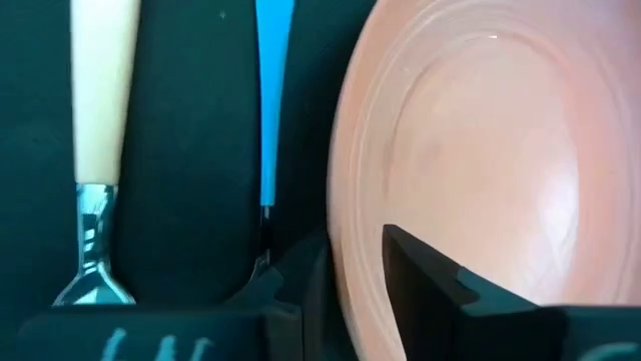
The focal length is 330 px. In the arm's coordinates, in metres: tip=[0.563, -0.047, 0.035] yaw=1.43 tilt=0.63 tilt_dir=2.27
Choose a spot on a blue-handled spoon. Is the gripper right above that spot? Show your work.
Blue-handled spoon: at (271, 100)
Spot straight below the gripper: (352, 237)
Offset right in the picture ≈ -0.024 m
Offset up in the picture ≈ 0.048 m
Picture right, in the arm's axes = (cos(yaw), sin(yaw)) = (cos(1.43), sin(1.43)) = (0.140, 0.990)
Picture up, in the arm's axes = (-sin(yaw), cos(yaw)) = (-0.990, 0.140)
Move = offset right · picture right + offset up · picture up = -0.024 · (0.140, 0.990) + 0.048 · (-0.990, 0.140) = (-0.051, -0.017) m
Target = tip + move = (0.563, -0.047) + (-0.051, -0.017) = (0.512, -0.064) m
Length of the move = √((-0.051)² + (-0.017)²) = 0.054 m
Lined up (within 0.02 m)? 0.054 ≥ 0.02, so no
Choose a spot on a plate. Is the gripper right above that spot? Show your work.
Plate: at (471, 150)
Spot straight below the gripper: (352, 237)
Offset right in the picture ≈ 0.059 m
Offset up in the picture ≈ 0.035 m
Picture right, in the arm's axes = (cos(yaw), sin(yaw)) = (cos(1.43), sin(1.43)) = (0.140, 0.990)
Picture up, in the arm's axes = (-sin(yaw), cos(yaw)) = (-0.990, 0.140)
Move = offset right · picture right + offset up · picture up = 0.059 · (0.140, 0.990) + 0.035 · (-0.990, 0.140) = (-0.026, 0.063) m
Target = tip + move = (0.563, -0.047) + (-0.026, 0.063) = (0.537, 0.016) m
Length of the move = √((-0.026)² + 0.063²) = 0.068 m
Lined up (within 0.02 m)? 0.068 ≥ 0.02, so no
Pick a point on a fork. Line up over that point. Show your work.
Fork: at (101, 100)
Spot straight below the gripper: (352, 237)
Offset right in the picture ≈ -0.076 m
Offset up in the picture ≈ 0.041 m
Picture right, in the arm's axes = (cos(yaw), sin(yaw)) = (cos(1.43), sin(1.43)) = (0.140, 0.990)
Picture up, in the arm's axes = (-sin(yaw), cos(yaw)) = (-0.990, 0.140)
Move = offset right · picture right + offset up · picture up = -0.076 · (0.140, 0.990) + 0.041 · (-0.990, 0.140) = (-0.051, -0.070) m
Target = tip + move = (0.563, -0.047) + (-0.051, -0.070) = (0.512, -0.117) m
Length of the move = √((-0.051)² + (-0.070)²) = 0.087 m
Lined up already (within 0.02 m)? 0.087 ≥ 0.02, so no
